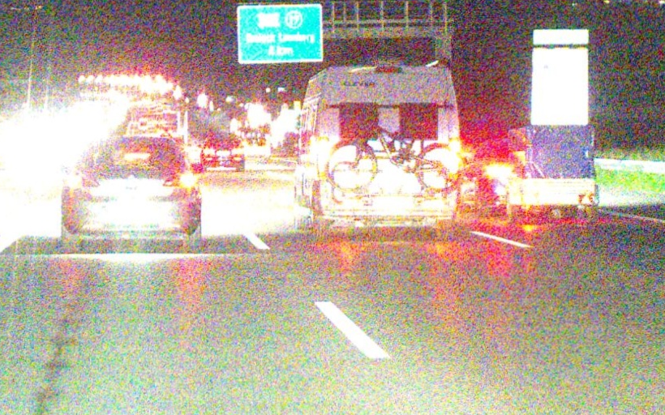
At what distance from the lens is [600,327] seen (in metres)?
21.2

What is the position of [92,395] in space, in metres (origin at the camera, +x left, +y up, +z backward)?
(1.37, -1.07, -15.80)

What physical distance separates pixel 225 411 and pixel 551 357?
4.13 m

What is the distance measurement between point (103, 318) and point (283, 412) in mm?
7274

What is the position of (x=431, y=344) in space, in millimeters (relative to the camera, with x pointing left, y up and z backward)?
(-691, -952, -19454)

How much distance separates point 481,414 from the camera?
14842mm

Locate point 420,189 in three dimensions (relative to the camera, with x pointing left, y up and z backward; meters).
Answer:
(-1.18, 0.24, -37.63)

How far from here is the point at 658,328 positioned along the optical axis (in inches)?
831

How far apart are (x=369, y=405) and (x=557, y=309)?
27.7ft

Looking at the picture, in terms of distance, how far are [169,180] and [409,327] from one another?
40.7ft

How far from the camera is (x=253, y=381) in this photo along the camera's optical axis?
55.2 feet

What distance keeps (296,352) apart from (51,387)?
2965 millimetres

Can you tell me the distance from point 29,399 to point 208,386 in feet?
4.44

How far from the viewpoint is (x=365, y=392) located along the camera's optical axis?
16192 mm

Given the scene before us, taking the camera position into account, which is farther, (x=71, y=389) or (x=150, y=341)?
(x=150, y=341)

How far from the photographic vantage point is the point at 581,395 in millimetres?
15994

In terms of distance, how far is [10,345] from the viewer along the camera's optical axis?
758 inches

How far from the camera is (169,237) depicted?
1331 inches

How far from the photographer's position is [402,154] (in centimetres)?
3739
